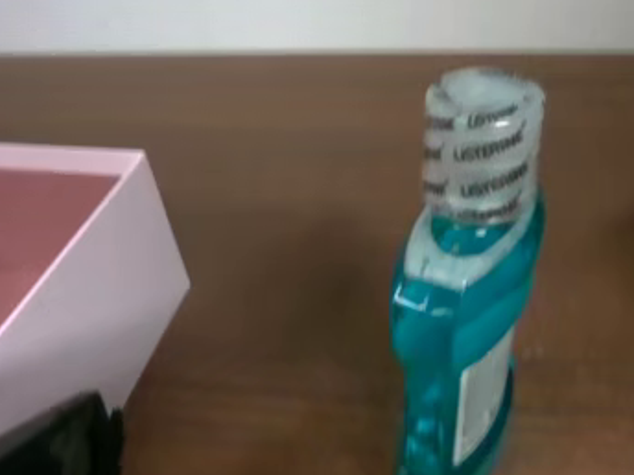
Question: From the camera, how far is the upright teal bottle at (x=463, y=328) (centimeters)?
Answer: 16.6

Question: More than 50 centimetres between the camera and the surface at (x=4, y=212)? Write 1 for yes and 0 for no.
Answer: 0

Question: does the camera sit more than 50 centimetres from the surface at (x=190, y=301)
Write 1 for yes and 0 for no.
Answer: 0

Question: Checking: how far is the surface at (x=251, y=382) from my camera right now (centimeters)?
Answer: 31.0

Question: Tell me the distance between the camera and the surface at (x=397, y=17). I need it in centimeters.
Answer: 57.1

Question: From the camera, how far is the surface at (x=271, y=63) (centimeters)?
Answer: 60.0

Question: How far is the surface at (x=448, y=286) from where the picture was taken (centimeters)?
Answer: 16.1

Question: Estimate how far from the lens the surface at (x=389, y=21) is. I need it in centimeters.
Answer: 57.5

